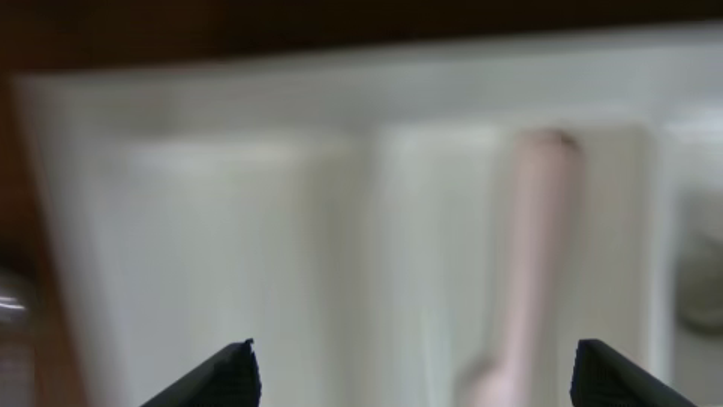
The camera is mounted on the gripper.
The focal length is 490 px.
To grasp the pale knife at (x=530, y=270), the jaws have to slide right.
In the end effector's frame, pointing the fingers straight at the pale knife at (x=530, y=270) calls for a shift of 4.4 cm to the right and 3.7 cm down.
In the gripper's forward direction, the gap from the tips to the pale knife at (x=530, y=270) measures 8.6 cm.
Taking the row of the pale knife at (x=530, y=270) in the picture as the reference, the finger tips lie below it.
